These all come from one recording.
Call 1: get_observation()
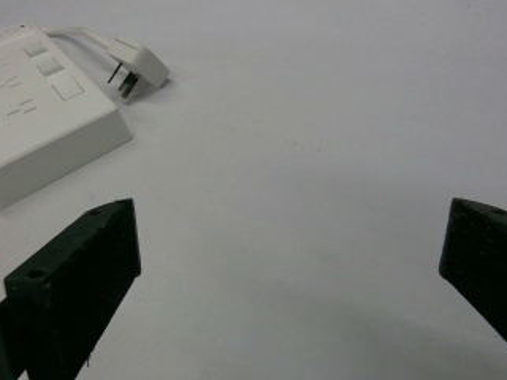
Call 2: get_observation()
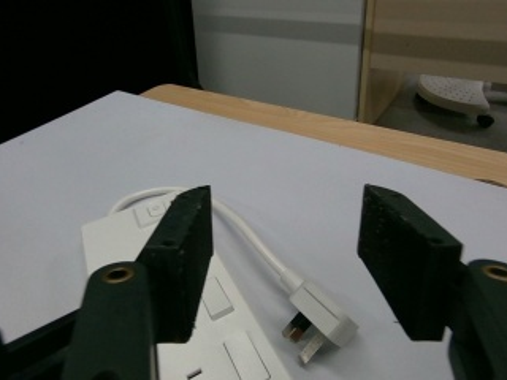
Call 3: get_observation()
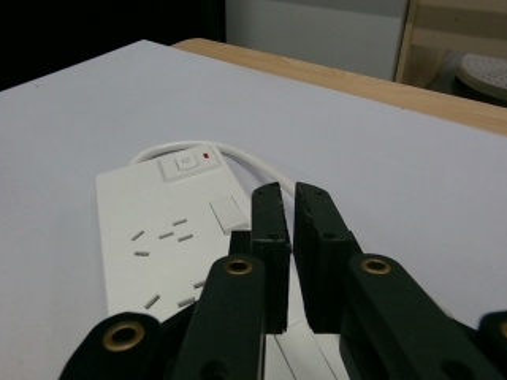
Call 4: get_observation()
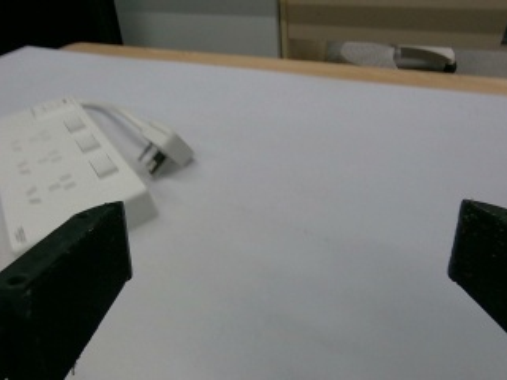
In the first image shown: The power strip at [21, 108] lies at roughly 0.22 metres from the camera.
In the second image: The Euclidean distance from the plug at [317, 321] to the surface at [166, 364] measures 0.08 metres.
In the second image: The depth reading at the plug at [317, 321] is 0.18 metres.
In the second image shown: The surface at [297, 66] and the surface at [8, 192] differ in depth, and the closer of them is the surface at [8, 192].
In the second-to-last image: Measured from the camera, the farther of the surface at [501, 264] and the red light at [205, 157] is the red light at [205, 157].
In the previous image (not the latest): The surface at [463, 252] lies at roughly 0.19 metres from the camera.
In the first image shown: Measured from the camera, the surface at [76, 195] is 0.19 metres away.
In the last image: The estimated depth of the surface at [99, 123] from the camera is 0.36 metres.
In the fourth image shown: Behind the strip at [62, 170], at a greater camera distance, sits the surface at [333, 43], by 1.75 metres.
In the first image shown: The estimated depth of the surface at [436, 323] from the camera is 0.12 metres.
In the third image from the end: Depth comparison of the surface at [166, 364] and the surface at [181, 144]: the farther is the surface at [181, 144].
